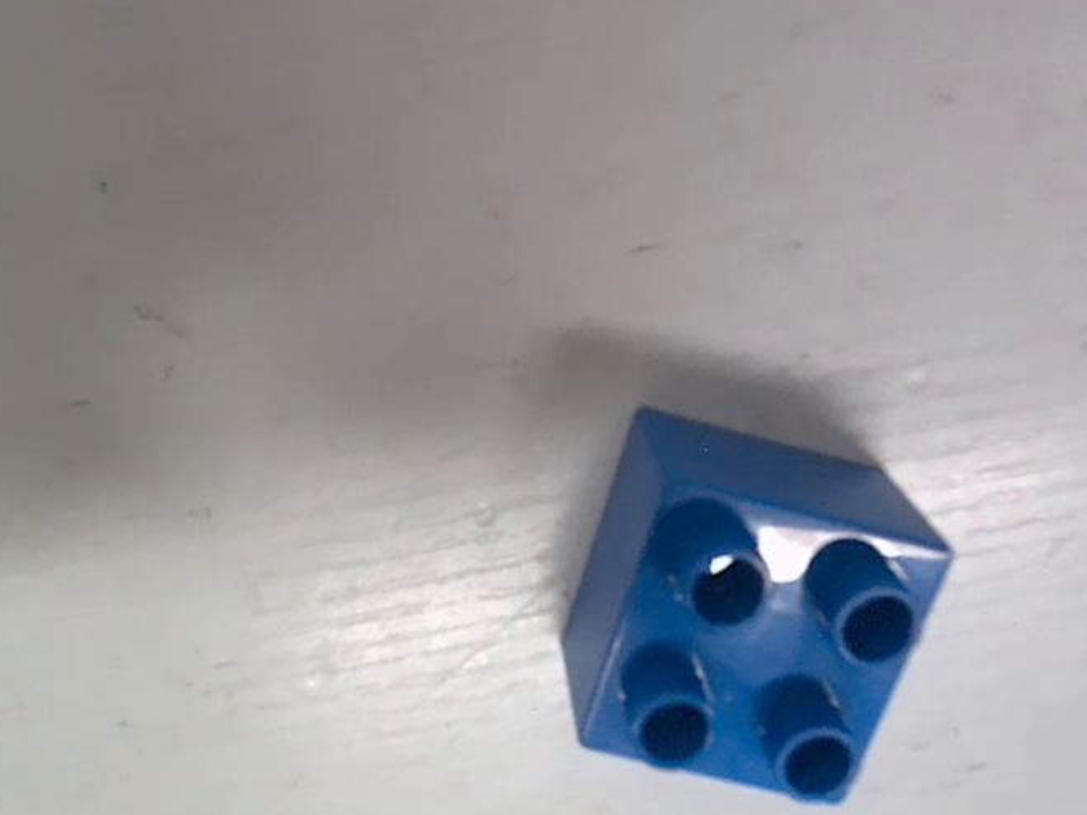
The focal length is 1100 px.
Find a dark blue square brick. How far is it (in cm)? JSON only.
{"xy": [764, 569], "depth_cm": 10.7}
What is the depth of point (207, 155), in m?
0.11
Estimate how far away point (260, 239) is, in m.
0.12
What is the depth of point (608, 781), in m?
0.14
